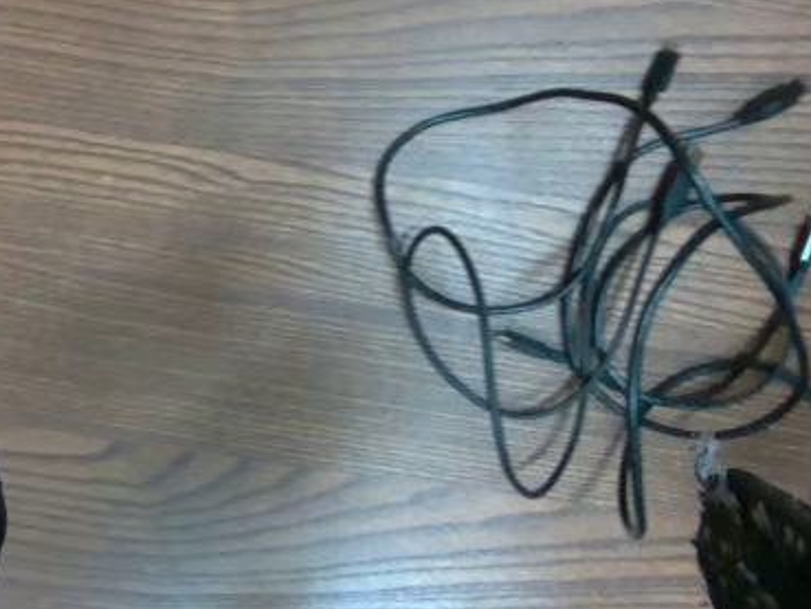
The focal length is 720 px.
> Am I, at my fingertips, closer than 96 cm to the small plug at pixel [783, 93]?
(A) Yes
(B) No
A
